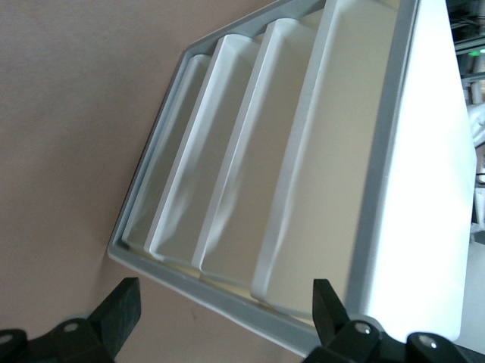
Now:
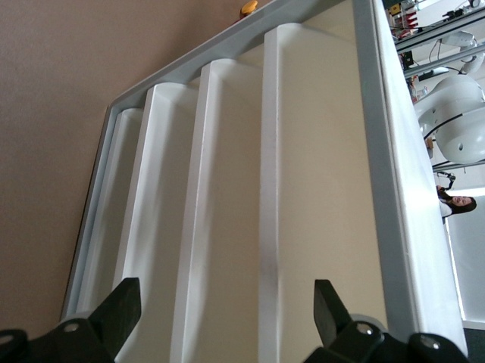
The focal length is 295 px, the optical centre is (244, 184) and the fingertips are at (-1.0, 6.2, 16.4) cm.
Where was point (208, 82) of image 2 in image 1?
[270, 39]
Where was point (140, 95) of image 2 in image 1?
[211, 43]
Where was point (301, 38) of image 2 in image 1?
[358, 5]
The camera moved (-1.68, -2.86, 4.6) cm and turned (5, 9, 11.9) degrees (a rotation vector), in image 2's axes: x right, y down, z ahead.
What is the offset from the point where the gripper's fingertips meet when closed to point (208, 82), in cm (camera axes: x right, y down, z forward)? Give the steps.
In image 1: (270, 39)
Lens distortion: small, but the shift is too small to rely on once the turn is undone
Depth by eye ≈ 24.3 cm
Right of the camera = (x − centre x) × depth ÷ focal length = (208 − 244) × 24.3 ÷ 295 = -3.0 cm
Down from the camera = (y − centre y) × depth ÷ focal length = (82 − 184) × 24.3 ÷ 295 = -8.4 cm
Offset = (right, down, depth) − fingertips = (-3.0, -8.4, 24.3) − (-1.0, 6.2, 16.4) = (-2.0, -14.6, 7.9) cm
Would closing now pinch that exact spot? no
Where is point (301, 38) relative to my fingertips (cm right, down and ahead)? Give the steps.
In image 1: (358, 5)
Lens distortion: small
Corrected for the turn = (358, 5) rotated by (-5, -9, -11.9) degrees = (271, 31)
Disparity in x = 271 − 301 = -30 px
Pixels from centre = 271 − 244 = 27 px
Depth = (focal length × move right − pixels from centre × move ahead) ÷ disparity = (295 × (-1.68) − 27 × 4.6) ÷ (-30) = (-495.6 − 124.2) ÷ (-30) = -619.8 ÷ (-30) = 20.7 cm
Right of the camera ≈ 4.0 cm
Down from the camera ≈ -10.4 cm
Offset = (right, down, depth) − fingertips = (4.0, -10.4, 20.7) − (-1.0, 6.2, 16.4) = (5.0, -16.6, 4.3) cm
Would closing now pinch that exact spot? no
